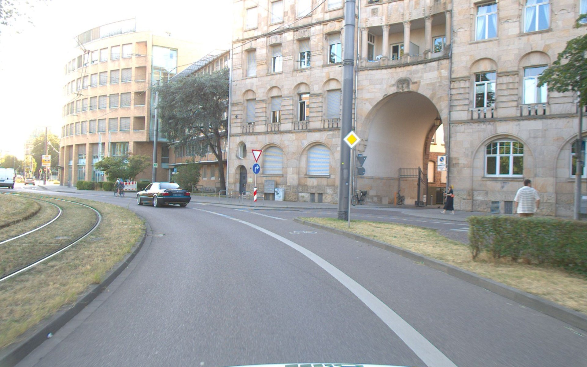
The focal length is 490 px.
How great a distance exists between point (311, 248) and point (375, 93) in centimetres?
2630

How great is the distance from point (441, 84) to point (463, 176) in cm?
605

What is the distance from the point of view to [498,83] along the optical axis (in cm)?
3047

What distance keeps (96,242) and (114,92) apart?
69584 millimetres

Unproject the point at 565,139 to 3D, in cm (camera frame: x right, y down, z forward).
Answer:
(1510, -222, 2788)

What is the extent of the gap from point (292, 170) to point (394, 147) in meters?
8.77

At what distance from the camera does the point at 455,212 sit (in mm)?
29086

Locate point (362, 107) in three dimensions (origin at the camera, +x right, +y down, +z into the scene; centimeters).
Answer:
(475, -515, 3647)

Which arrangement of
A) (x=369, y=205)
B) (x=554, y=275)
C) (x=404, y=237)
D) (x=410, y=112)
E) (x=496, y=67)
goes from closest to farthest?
(x=554, y=275)
(x=404, y=237)
(x=496, y=67)
(x=369, y=205)
(x=410, y=112)

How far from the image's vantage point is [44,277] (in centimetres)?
741

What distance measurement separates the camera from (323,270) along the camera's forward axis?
28.7ft

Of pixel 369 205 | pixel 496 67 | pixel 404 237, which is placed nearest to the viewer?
pixel 404 237

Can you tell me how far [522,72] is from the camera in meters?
29.8

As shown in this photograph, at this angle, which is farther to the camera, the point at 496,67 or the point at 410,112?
the point at 410,112

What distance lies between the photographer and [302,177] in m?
39.9

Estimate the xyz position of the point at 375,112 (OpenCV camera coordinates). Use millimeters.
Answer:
(5802, -4855, 36942)

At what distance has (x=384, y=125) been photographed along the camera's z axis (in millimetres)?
39485

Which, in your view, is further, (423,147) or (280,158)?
(423,147)

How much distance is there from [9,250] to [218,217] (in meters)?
11.7

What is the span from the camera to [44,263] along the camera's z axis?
28.2ft

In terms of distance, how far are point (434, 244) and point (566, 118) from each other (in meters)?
20.4

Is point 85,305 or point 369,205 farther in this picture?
point 369,205

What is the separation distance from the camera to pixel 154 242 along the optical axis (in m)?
12.5
